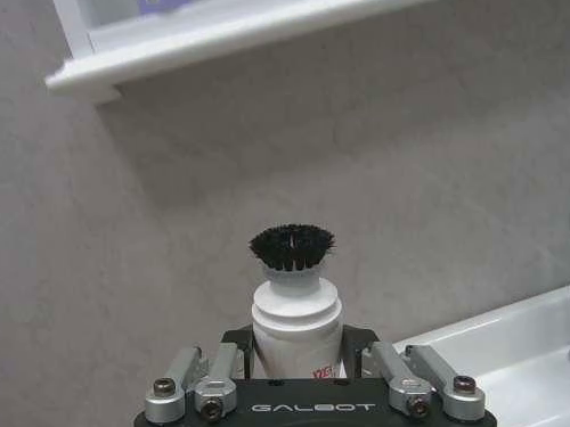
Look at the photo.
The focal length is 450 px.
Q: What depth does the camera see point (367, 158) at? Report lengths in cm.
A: It's about 51.5 cm away.
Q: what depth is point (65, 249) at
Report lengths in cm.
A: The depth is 47.9 cm.
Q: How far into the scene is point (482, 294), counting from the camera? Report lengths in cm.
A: 56.9 cm.
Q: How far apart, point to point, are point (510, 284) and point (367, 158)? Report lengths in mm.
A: It's about 253 mm.
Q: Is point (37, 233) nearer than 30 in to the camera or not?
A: Yes.
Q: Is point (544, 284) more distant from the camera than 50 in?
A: No.
